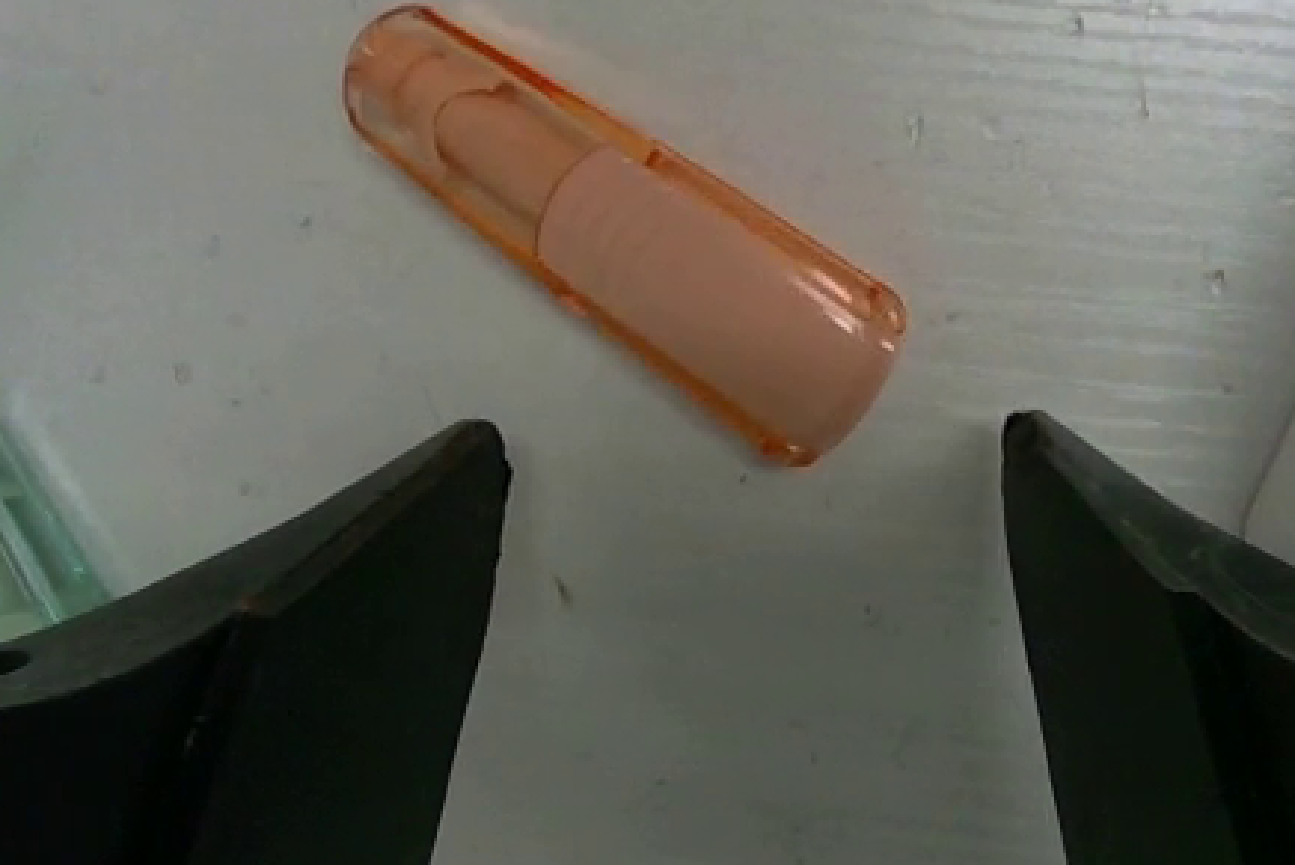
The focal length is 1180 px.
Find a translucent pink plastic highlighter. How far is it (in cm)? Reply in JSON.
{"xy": [764, 325], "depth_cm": 15.4}
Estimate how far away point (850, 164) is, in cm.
16.1
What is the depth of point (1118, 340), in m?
0.158
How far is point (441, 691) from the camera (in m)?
0.122
